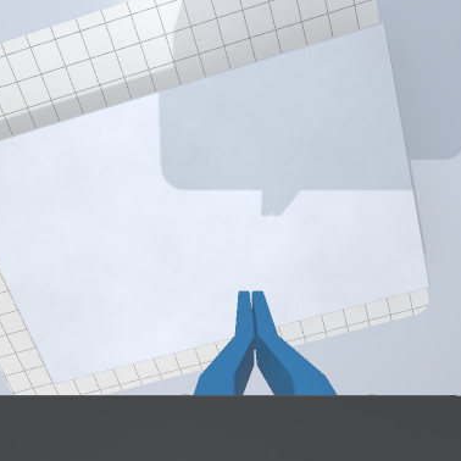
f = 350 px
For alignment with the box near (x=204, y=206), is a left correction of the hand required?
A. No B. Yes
B
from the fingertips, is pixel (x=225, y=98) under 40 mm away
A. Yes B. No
B
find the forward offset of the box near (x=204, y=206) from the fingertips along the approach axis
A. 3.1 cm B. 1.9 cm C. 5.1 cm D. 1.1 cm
C
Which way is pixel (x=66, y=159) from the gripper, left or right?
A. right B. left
B
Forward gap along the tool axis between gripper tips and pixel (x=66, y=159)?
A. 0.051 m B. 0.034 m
A
